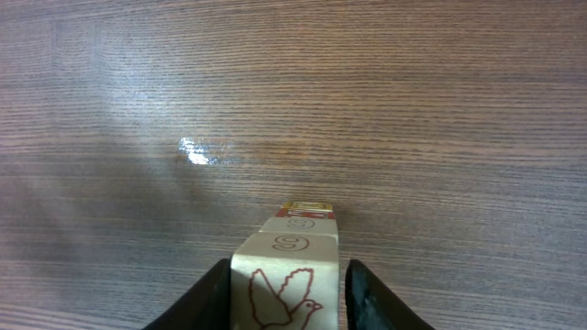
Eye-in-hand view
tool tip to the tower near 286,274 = 1.5 cm
